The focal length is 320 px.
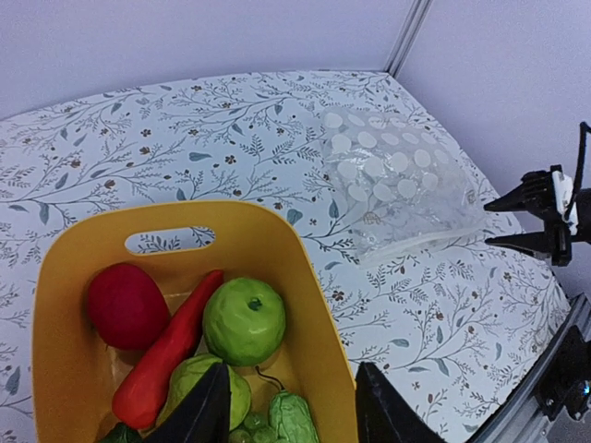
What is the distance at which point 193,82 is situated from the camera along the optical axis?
1.730ft

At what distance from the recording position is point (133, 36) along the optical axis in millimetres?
422

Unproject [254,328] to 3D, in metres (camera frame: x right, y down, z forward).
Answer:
(-0.030, 0.088, 0.238)

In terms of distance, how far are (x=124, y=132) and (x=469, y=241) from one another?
1.865ft

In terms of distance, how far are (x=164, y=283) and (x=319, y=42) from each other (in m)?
0.579

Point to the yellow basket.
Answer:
(277,249)

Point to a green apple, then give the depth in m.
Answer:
(243, 320), 0.239 m

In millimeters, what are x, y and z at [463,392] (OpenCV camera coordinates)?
(209, 215, 307)

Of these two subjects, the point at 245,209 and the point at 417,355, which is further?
the point at 417,355

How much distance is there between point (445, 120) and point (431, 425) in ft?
2.171

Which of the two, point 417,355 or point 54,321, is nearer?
point 54,321

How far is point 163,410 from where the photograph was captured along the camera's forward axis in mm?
213

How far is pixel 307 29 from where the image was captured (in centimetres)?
57.0

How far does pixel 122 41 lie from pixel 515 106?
760 mm

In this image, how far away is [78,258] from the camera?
0.217 meters

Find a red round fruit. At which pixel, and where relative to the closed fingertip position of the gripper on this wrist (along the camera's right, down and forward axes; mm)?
(126, 305), offset (-131, 17, 124)

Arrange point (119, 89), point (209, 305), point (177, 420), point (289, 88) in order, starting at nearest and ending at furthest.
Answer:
point (177, 420)
point (209, 305)
point (119, 89)
point (289, 88)

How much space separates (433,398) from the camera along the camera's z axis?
0.298 meters

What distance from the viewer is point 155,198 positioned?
1.214 ft

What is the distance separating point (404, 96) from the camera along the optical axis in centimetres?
67.8

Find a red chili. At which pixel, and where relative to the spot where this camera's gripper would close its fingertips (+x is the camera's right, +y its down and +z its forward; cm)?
[171, 346], offset (-10.5, 6.0, 15.0)
